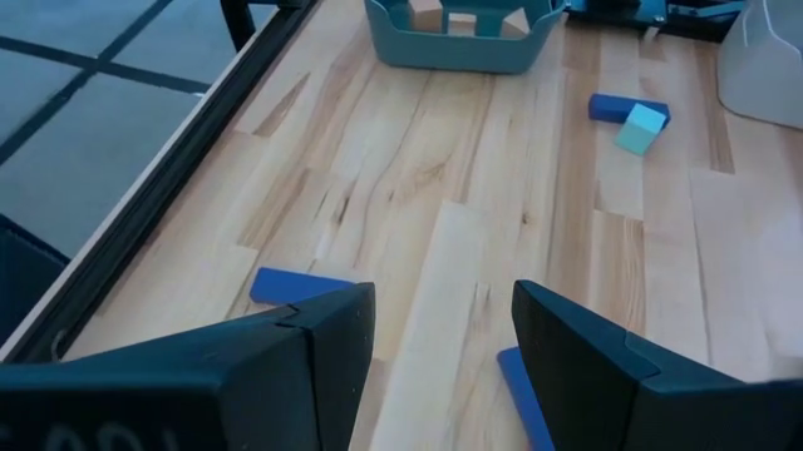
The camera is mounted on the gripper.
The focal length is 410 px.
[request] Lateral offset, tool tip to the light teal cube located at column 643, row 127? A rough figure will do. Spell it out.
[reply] right: twenty-one centimetres
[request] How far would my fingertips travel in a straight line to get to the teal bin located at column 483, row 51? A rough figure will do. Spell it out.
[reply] thirty-eight centimetres
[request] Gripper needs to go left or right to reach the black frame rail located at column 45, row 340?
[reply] left
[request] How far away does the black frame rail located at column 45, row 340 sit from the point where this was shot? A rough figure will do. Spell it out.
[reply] twenty-eight centimetres
